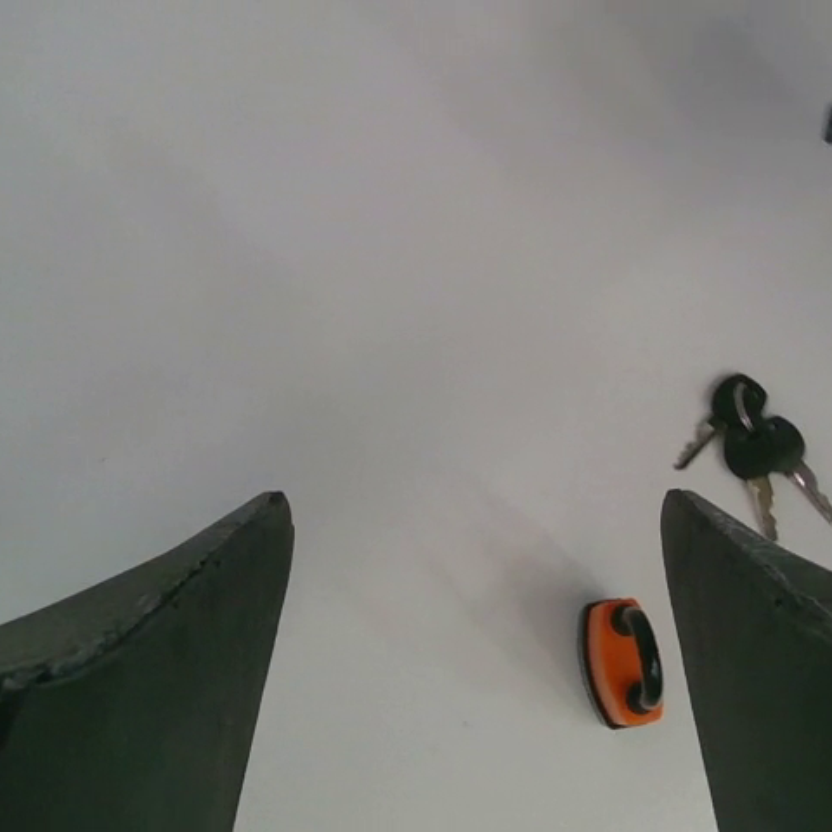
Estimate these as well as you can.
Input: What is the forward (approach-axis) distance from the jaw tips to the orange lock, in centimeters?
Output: 2.2
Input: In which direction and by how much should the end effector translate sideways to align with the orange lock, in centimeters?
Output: 4.8 right
